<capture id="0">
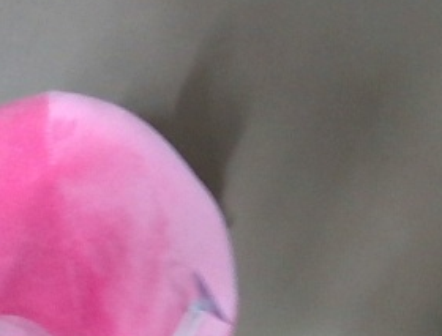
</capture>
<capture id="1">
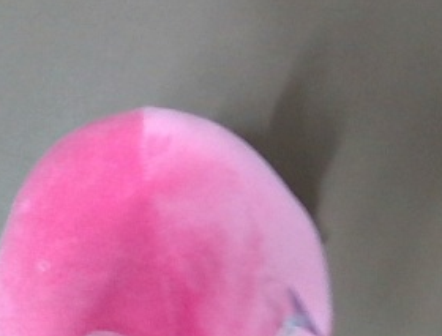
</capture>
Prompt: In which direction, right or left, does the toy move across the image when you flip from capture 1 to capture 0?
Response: left

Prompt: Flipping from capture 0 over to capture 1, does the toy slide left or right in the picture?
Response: right

